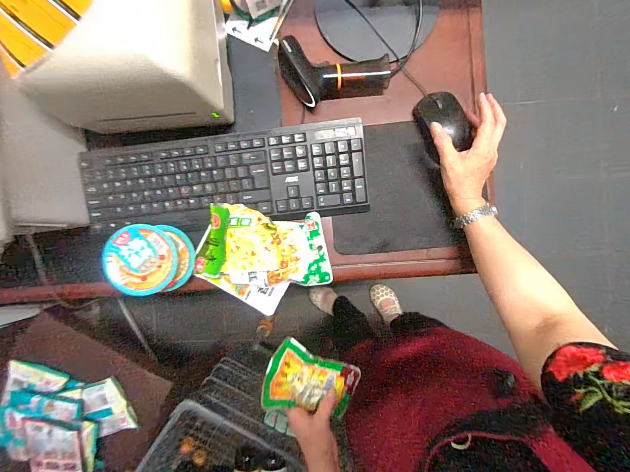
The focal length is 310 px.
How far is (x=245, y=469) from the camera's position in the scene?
76.9cm

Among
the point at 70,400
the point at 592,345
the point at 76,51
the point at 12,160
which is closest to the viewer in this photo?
the point at 592,345

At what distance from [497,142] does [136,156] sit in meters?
0.51

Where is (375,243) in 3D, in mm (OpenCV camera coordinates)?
(97, 12, 494)

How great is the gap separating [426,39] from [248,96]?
0.941 feet

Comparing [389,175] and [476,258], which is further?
[389,175]

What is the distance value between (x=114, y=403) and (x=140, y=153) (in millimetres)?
712

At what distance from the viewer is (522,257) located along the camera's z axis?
1.247ft

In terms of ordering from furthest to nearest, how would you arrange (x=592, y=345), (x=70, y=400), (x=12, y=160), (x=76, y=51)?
(x=70, y=400) > (x=12, y=160) > (x=76, y=51) > (x=592, y=345)

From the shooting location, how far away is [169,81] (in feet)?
1.13

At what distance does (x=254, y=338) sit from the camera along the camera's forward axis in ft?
3.70

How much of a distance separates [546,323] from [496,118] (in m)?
0.26

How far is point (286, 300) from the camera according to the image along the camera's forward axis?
1206 mm

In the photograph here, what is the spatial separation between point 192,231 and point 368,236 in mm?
275

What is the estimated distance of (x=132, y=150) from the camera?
17.97 inches

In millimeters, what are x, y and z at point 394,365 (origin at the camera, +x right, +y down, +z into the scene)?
(162, 264, 625)

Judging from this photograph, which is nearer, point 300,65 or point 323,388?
point 300,65

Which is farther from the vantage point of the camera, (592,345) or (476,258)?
(476,258)

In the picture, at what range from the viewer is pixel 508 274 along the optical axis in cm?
37.6

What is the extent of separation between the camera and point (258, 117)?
477 millimetres

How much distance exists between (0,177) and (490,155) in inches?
22.91

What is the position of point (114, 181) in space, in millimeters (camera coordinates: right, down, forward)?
(-302, -83, 461)

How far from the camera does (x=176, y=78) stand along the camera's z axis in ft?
1.13
